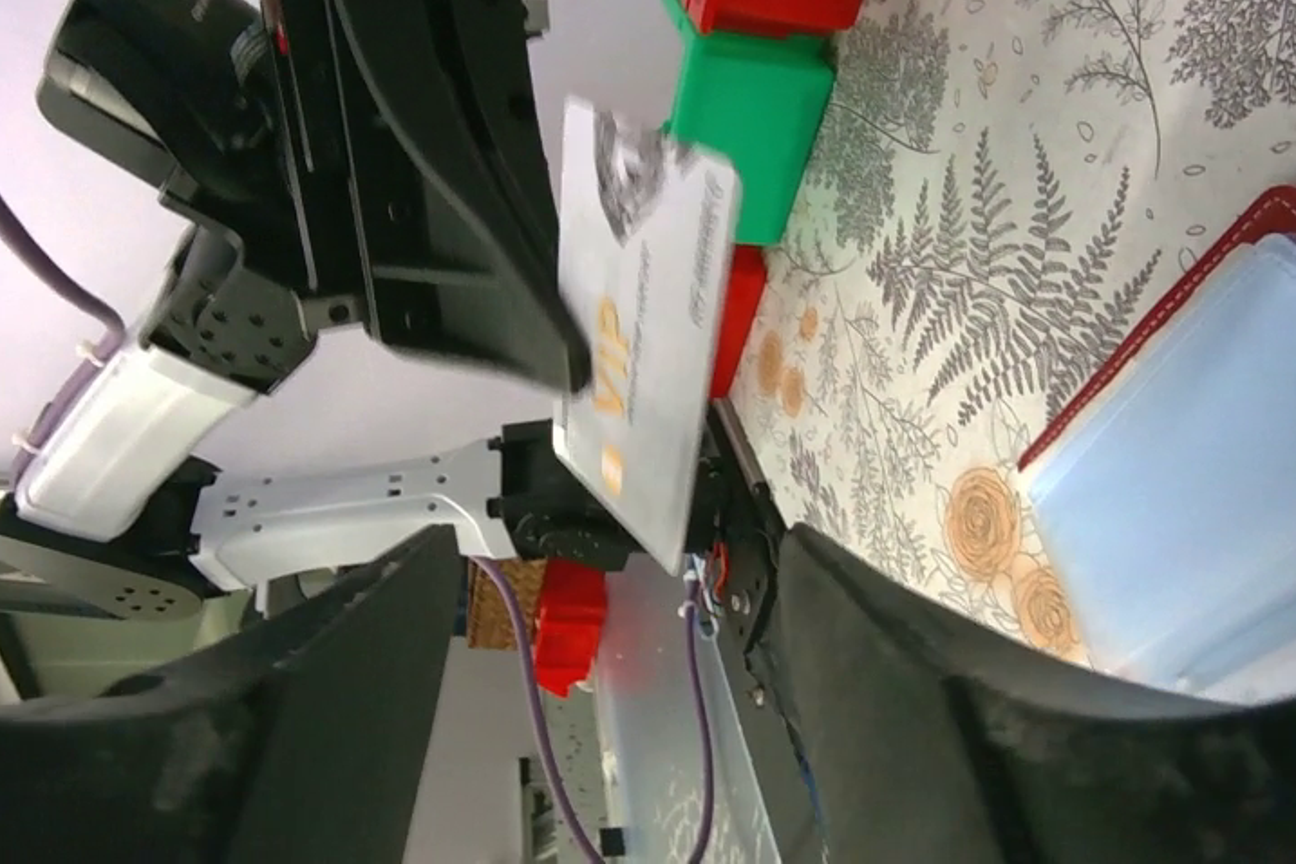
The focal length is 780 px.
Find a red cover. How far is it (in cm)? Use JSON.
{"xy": [1286, 212], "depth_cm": 16.9}
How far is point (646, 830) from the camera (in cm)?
71.9
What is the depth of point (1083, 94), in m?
0.233
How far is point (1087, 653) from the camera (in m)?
0.223
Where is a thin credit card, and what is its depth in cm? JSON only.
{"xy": [648, 187], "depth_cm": 14.3}
